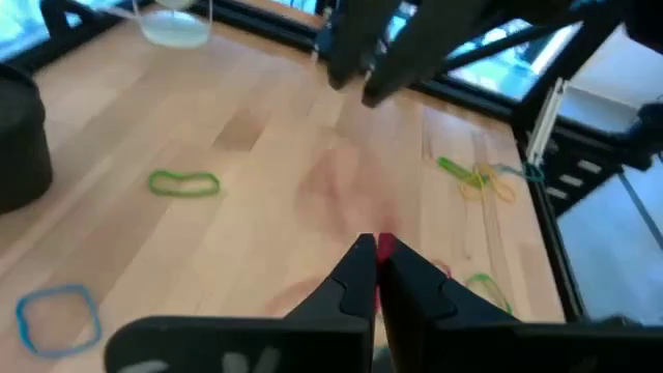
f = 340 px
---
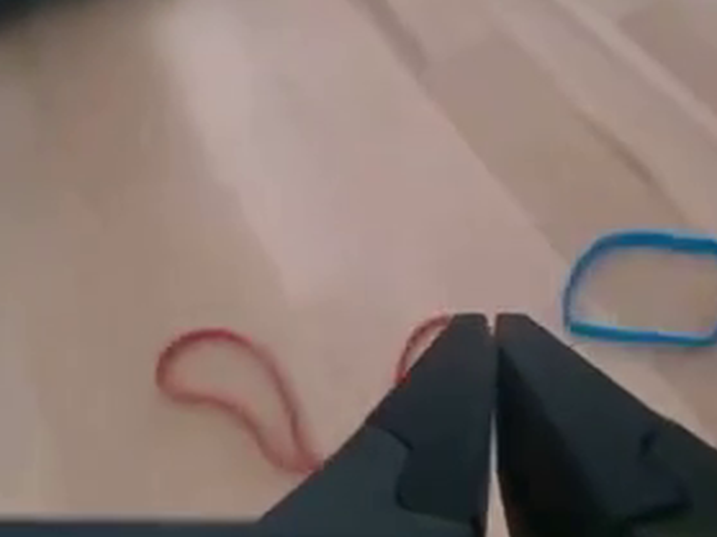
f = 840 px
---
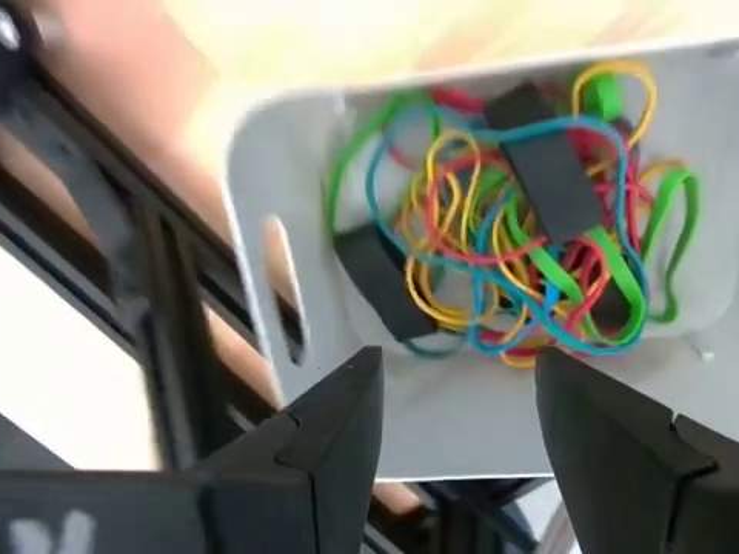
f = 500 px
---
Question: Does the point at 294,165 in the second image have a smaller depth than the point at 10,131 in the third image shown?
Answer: No

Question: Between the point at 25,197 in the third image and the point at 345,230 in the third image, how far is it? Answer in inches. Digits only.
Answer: 6.0

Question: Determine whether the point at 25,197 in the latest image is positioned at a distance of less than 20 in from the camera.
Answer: Yes

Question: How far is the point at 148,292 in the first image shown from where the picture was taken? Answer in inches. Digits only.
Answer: 11.5

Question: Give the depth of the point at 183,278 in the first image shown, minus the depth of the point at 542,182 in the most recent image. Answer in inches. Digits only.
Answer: 5.6

